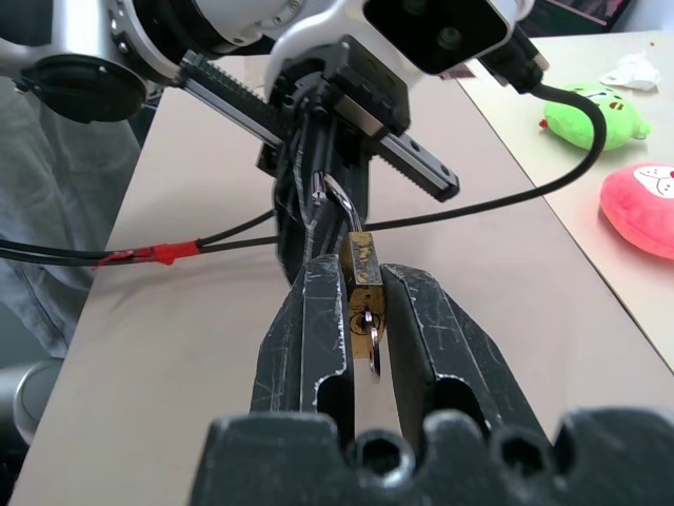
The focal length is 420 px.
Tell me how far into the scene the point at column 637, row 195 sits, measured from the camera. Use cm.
approximately 33.4 cm
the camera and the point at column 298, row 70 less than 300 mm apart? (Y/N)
Y
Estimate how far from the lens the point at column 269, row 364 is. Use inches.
approximately 2.6 in
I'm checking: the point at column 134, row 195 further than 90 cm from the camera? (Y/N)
N
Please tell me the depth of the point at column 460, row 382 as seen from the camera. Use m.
approximately 0.062 m
